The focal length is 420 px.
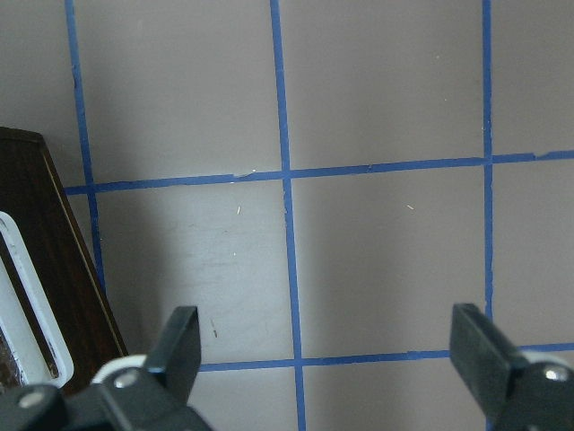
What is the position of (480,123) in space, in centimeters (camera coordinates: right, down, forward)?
(21.6, -10.5, 48.7)

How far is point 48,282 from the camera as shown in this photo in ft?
1.385

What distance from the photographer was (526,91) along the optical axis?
48.1 cm

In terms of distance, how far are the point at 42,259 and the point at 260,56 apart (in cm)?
31.8

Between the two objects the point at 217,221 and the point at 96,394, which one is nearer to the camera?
the point at 96,394

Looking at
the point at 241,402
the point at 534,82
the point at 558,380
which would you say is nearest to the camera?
the point at 558,380

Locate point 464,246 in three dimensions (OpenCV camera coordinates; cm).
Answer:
(20.4, 3.9, 50.5)

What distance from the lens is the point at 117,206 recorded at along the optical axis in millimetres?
503

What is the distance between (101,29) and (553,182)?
1.818 feet

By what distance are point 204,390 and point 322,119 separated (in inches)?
14.40

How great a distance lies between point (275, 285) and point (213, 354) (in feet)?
0.389

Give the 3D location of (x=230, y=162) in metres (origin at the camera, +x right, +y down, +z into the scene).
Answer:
(-0.075, -0.061, 0.495)

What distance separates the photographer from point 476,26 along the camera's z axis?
47.3cm

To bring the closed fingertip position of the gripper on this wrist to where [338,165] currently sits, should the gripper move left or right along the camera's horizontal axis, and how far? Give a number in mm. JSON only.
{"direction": "right", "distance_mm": 41}

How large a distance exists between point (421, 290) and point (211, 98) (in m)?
0.340

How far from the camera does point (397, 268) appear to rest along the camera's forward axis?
20.03 inches

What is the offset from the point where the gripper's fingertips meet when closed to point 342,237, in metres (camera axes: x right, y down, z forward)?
(0.046, -0.010, 0.345)

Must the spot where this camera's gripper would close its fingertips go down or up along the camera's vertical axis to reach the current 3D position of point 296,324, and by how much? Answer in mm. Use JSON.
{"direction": "down", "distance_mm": 98}

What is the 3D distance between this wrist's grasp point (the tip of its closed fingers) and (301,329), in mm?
375

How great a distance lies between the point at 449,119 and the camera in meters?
0.486

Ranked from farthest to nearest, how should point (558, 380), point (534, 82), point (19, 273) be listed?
point (534, 82) → point (19, 273) → point (558, 380)

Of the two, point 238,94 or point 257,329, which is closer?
point 238,94

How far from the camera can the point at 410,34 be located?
0.475 m

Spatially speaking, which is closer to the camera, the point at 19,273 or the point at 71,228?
the point at 19,273

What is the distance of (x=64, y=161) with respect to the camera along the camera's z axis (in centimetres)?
49.7

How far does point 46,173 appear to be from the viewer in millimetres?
474

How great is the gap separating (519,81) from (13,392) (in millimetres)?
537
